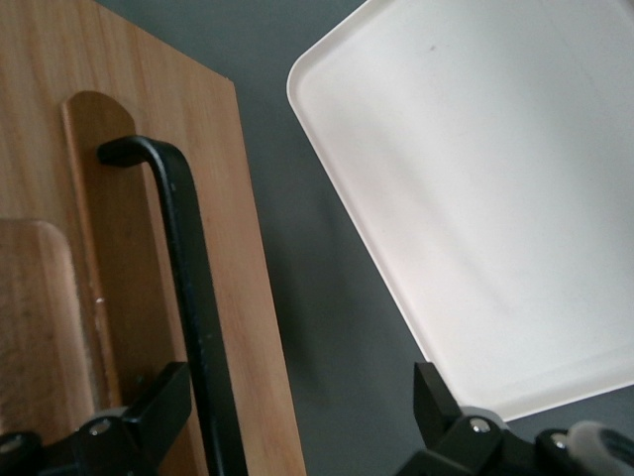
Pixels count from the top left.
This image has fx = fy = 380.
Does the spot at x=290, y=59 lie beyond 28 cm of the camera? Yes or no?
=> yes
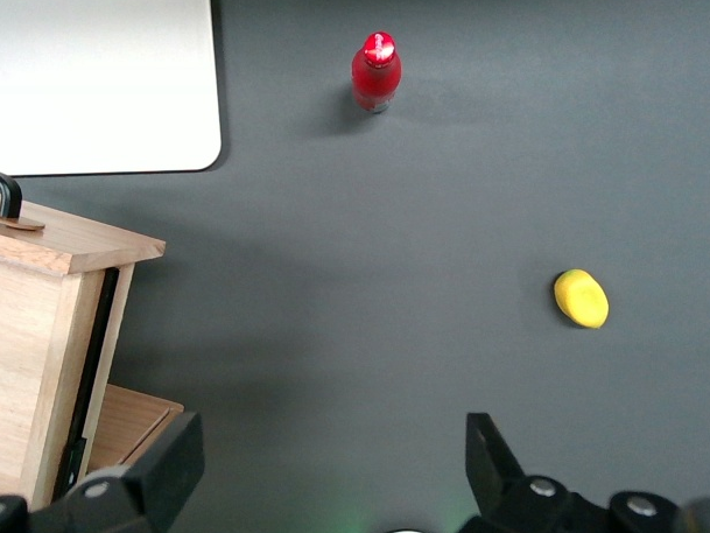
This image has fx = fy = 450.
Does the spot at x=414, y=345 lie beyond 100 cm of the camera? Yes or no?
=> no
